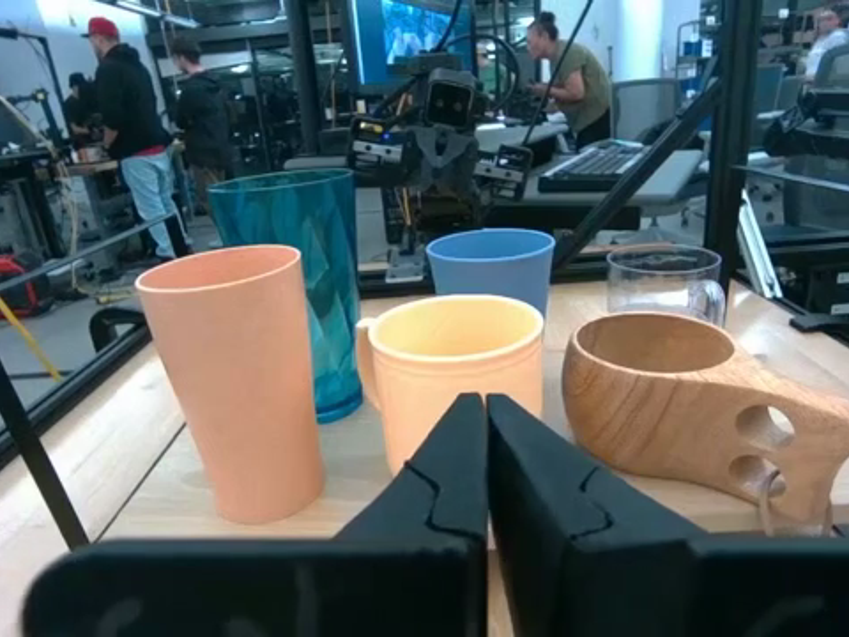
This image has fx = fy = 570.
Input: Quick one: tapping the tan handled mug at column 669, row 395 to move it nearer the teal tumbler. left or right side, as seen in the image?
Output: Right
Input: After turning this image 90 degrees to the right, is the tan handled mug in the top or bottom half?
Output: Bottom
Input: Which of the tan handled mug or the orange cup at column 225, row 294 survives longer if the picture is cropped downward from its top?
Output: The tan handled mug
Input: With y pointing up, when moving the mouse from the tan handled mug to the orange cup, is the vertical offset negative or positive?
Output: Positive
